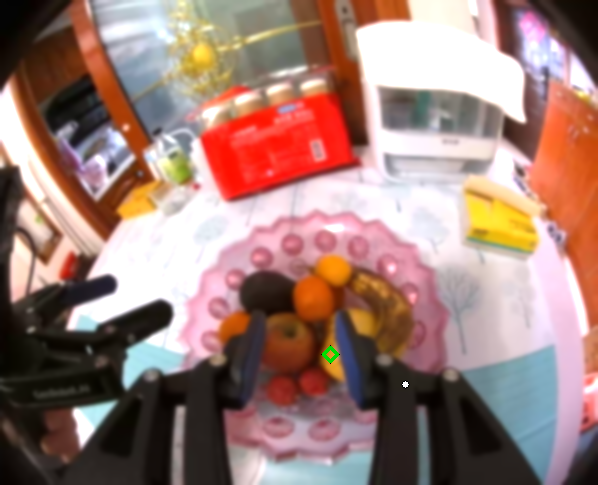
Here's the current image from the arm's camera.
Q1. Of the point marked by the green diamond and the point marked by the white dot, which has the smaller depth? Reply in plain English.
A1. The point marked by the white dot.

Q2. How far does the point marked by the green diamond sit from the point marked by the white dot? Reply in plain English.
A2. Somewhere around 13.2 cm.

